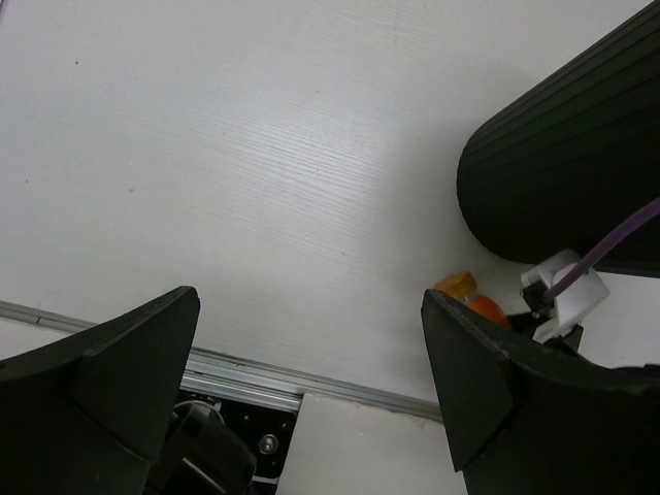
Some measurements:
1. Using depth, how far is the point at column 407, row 166 from the point at column 275, row 352 in centimetres? Answer in JSON.
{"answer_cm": 24.8}
2. Using depth, how far is the point at column 506, row 481 from the point at column 359, row 463 in centimetres? Answer in JSON.
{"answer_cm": 38.8}
3. Using depth, how far is the point at column 518, row 17 from the point at column 652, row 220 in centimetres? Answer in JSON.
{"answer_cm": 36.9}
4. If I'm looking through this camera, how far away is the point at column 359, row 463 in centimetres? Answer in JSON.
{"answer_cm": 42.8}
5. Could you estimate how far the point at column 652, row 220 is from the camera in centimetres? Answer in JSON.
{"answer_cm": 22.9}
6. The point at column 518, row 17 is how far from the camera in centimetres? Answer in JSON.
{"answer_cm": 48.2}
7. Let me know the depth of the point at column 407, row 166. [centimetres] Answer in JSON.
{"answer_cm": 45.2}
